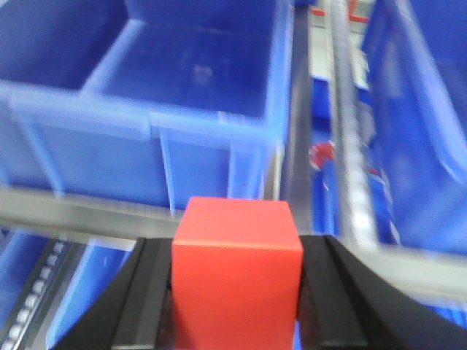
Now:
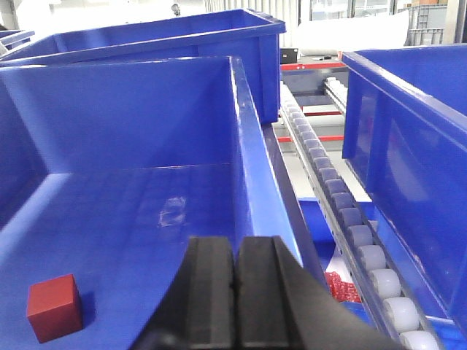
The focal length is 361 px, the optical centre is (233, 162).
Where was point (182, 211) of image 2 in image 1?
[227, 70]
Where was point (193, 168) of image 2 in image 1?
[239, 36]
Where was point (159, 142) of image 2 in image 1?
[216, 9]
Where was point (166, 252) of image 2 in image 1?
[212, 95]
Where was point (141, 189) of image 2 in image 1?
[198, 46]
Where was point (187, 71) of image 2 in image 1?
out of view
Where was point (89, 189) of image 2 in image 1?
[159, 38]
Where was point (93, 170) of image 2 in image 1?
[162, 23]
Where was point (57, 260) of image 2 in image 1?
[142, 86]
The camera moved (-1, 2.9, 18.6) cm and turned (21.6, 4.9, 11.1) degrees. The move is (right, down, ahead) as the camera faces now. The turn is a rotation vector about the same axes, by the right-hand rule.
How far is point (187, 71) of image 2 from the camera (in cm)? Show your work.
Same point in image 1: out of view, so can't triangulate
Estimated depth ≈ 50.2 cm
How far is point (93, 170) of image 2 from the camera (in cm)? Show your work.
Same point in image 1: (162, 23)
Lens distortion: small
Corrected for the turn = (162, 23) rotated by (-21.6, -4.9, -11.1) degrees = (123, 182)
Shift in x = 123 − 93 = 30 px
Pixels from centre = 123 − 233 = -110 px
Depth = (focal length × move right − pixels from centre × move ahead) ÷ shift = (361 × (-1) − (-110) × 18.6) ÷ 30 = (-361 − (-2046)) ÷ 30 = 1685 ÷ 30 = 56.2 cm
